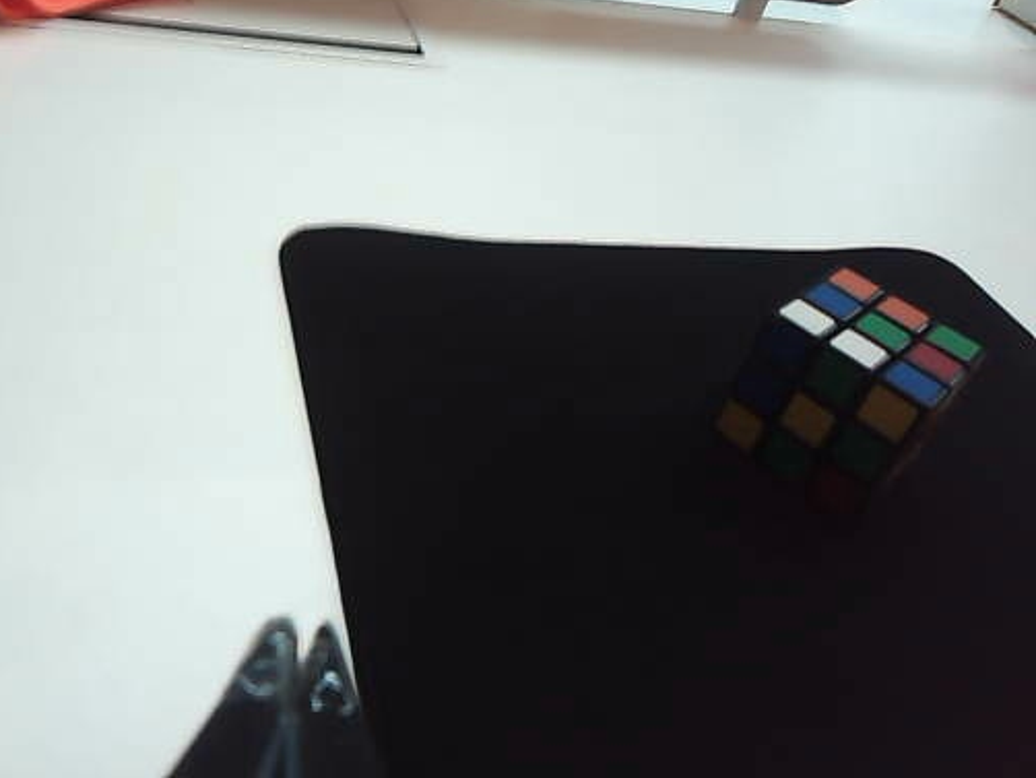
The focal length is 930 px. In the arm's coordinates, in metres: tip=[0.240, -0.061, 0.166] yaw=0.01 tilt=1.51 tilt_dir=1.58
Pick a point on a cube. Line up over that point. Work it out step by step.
Cube: pixel (851, 386)
Spot straight below the gripper: below the picture
Gap right in the picture: about 0.176 m
Gap up in the picture: about 0.190 m
Picture right, in the arm's axes = (cos(yaw), sin(yaw)) = (cos(0.01), sin(0.01)) = (1.000, 0.010)
Picture up, in the arm's axes = (-sin(yaw), cos(yaw)) = (-0.010, 1.000)
Move = gap right * picture right + gap up * picture up = 0.176 * (1.000, 0.010) + 0.190 * (-0.010, 1.000) = (0.174, 0.192) m
New position = tip + move = (0.240, -0.061) + (0.174, 0.192) = (0.414, 0.131) m
Distance to move = sqrt(0.174^2 + 0.192^2) = 0.259 m
Lined up before the move (within 0.02 m)? 0.259 >= 0.02, so no
